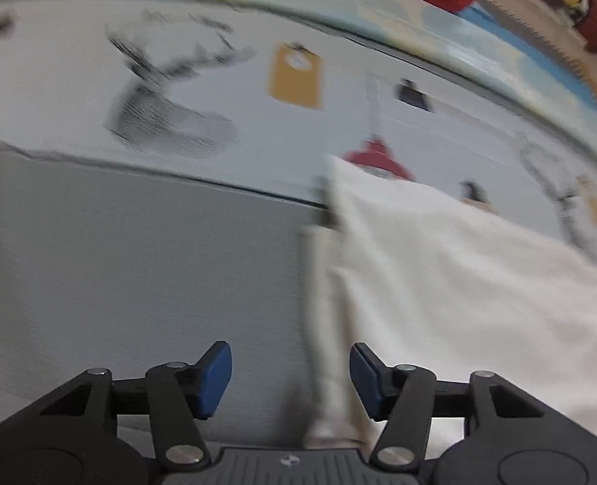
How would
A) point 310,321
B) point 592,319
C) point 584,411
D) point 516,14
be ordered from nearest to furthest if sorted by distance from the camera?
point 310,321
point 584,411
point 592,319
point 516,14

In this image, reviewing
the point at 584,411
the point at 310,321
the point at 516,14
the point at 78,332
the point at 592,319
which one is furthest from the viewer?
the point at 516,14

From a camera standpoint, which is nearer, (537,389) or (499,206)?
(537,389)

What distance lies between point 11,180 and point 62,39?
0.752ft

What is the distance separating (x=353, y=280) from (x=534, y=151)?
0.479m

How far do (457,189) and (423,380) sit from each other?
0.356 m

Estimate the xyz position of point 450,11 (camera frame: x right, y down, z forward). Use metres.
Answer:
(0.351, -0.543, 0.661)

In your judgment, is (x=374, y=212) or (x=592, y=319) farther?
(x=592, y=319)

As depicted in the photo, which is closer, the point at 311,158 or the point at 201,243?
the point at 201,243

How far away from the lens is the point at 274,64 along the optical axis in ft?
1.321

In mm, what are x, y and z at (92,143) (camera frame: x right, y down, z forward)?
(-188, -93, 286)

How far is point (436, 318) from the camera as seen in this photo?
0.301 metres

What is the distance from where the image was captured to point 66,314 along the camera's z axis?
21.9 centimetres

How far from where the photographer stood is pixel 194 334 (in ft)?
0.795

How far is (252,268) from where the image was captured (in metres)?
0.278

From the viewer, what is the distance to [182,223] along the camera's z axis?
0.912 ft

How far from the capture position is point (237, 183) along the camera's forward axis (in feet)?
1.016

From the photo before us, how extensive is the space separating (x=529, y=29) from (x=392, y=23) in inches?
37.35

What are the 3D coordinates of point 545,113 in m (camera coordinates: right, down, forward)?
(0.521, -0.281, 0.598)

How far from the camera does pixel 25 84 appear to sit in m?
0.291

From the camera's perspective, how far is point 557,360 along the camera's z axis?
0.329m

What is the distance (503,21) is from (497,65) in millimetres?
485

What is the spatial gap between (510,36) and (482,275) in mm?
897
